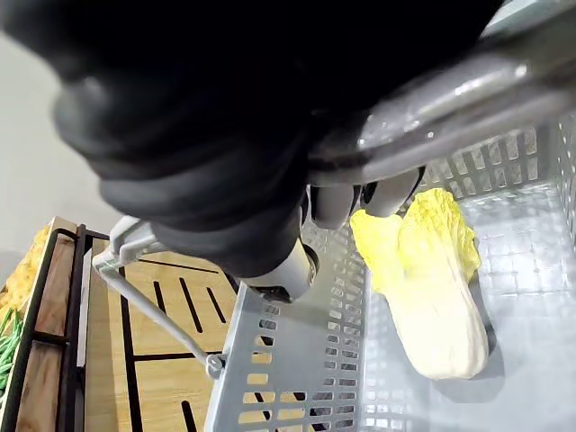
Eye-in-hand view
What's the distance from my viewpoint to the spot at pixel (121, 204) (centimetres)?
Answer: 6.1cm
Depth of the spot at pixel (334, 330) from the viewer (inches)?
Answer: 11.2in
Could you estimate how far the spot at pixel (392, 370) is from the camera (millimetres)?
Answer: 287mm
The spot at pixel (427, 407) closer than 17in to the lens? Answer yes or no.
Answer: Yes
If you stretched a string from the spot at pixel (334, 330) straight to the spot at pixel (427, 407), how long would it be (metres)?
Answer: 0.107m
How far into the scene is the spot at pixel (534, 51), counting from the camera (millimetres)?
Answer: 42mm
